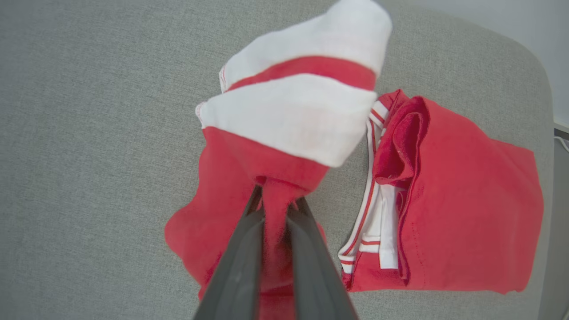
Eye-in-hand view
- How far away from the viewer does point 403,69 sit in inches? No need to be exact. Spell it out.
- Nine inches
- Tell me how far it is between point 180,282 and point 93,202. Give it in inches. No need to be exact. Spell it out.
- Four inches
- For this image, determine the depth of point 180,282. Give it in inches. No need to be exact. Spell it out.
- Eight inches
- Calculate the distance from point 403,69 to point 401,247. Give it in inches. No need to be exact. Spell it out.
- Seven inches
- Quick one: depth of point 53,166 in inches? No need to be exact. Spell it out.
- Seven inches
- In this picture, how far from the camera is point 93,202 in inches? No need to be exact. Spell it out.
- Seven inches
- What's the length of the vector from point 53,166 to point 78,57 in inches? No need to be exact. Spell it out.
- Four inches
